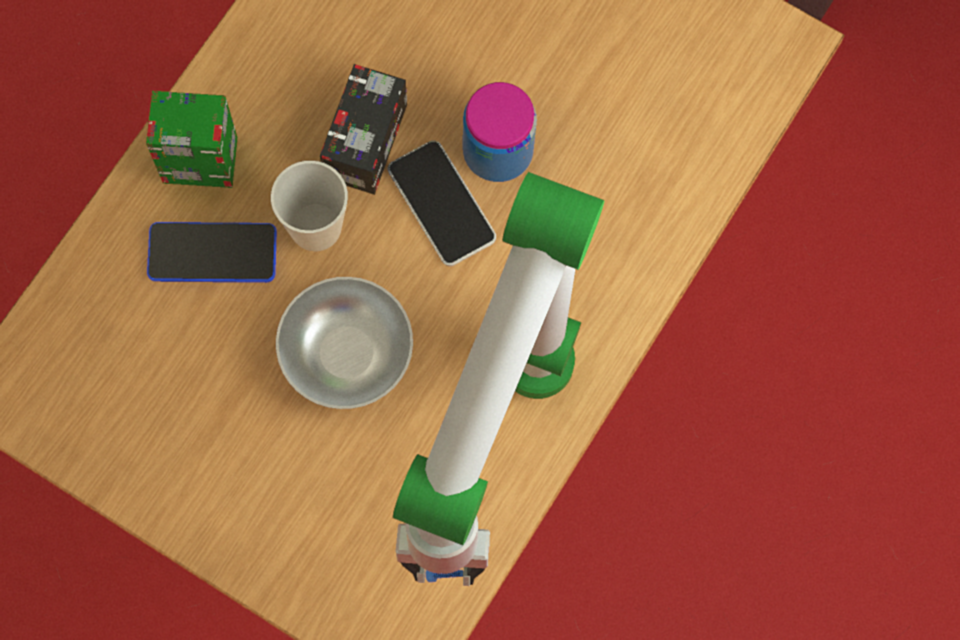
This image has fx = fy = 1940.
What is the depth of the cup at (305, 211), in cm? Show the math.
Real span ≈ 9.9 cm
Endpoints: (299, 245), (316, 162)
Apparent span = sqrt((316 - 299)^2 + (245 - 162)^2) = 85 px
Distance from the camera = focal length * real span / apparent span = 1940 * 9.9 / 85 = 226.0 cm
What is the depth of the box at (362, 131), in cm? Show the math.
Real span ≈ 13.6 cm
Endpoints: (344, 181), (384, 73)
Apparent span = sqrt((384 - 344)^2 + (181 - 73)^2) = 115 px
Distance from the camera = focal length * real span / apparent span = 1940 * 13.6 / 115 = 229.4 cm
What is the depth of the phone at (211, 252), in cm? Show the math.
Real span ≈ 15.1 cm
Endpoints: (148, 251), (275, 253)
Apparent span = sqrt((275 - 148)^2 + (253 - 251)^2) = 127 px
Distance from the camera = focal length * real span / apparent span = 1940 * 15.1 / 127 = 230.7 cm
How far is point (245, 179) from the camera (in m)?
2.354
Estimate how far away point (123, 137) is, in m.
3.340
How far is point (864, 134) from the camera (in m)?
3.358
